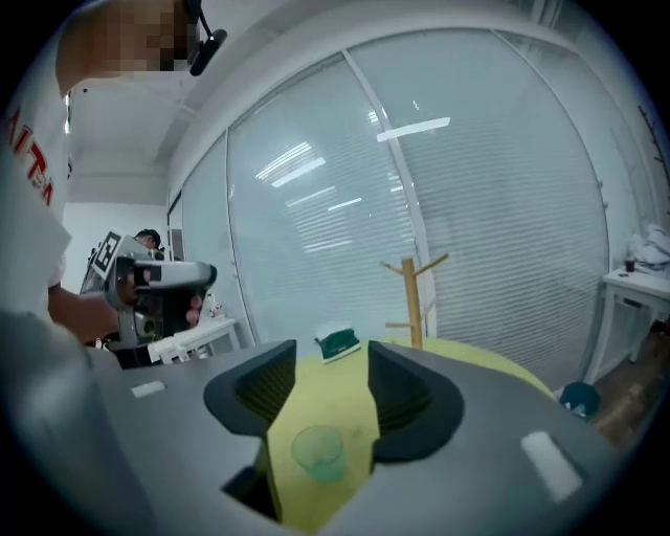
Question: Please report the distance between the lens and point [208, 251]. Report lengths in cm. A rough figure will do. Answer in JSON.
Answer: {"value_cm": 115}

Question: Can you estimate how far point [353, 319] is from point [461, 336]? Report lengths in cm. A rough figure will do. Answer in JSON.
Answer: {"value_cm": 47}

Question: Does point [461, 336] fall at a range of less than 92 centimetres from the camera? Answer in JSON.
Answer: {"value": true}

